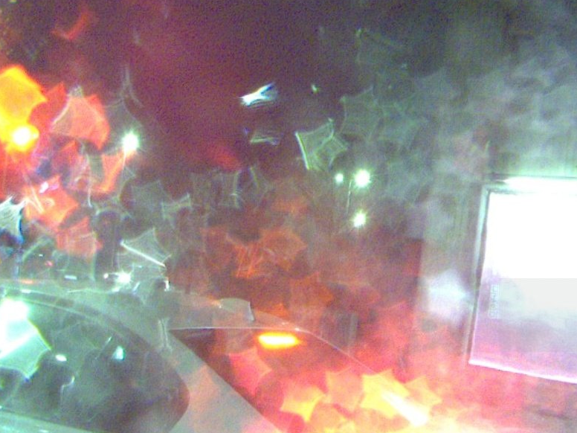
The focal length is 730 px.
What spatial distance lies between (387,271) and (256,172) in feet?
49.8

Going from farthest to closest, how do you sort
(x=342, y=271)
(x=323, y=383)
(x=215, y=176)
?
(x=215, y=176) → (x=342, y=271) → (x=323, y=383)

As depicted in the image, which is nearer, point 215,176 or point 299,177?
point 215,176

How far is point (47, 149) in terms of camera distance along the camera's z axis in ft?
41.6

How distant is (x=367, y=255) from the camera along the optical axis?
17.0m

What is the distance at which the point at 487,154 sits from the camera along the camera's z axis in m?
11.2

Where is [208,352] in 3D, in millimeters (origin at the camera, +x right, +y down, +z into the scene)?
(-297, 482, 2666)

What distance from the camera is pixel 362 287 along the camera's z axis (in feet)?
50.9

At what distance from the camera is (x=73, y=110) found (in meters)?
62.8

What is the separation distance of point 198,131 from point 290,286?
13209 millimetres

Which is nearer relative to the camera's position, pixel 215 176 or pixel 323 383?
pixel 323 383

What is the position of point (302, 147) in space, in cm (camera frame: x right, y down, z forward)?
(71, -336, 3847)

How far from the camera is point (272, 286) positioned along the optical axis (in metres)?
17.4

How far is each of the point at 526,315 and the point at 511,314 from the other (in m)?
0.22

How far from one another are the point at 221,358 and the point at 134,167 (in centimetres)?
7606

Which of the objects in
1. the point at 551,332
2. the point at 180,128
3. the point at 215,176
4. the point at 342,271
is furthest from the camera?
the point at 215,176

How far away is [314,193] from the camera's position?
3587cm

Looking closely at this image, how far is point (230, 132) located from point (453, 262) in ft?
62.3

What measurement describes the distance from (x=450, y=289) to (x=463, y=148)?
2.07m

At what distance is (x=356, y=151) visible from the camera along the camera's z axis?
36434 millimetres

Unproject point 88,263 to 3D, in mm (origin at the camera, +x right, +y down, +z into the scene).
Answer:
(-17735, 4076, 64344)

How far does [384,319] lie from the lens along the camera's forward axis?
1377 centimetres

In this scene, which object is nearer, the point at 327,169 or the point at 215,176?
the point at 215,176
